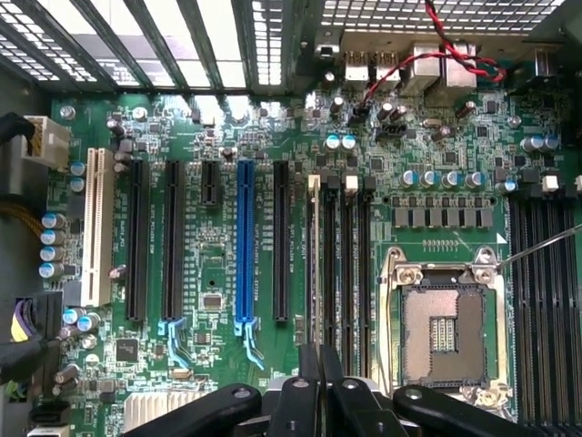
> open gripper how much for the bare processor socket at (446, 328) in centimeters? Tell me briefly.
About 4.8 cm across.
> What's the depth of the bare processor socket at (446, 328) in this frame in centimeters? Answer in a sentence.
That's 21.0 cm.
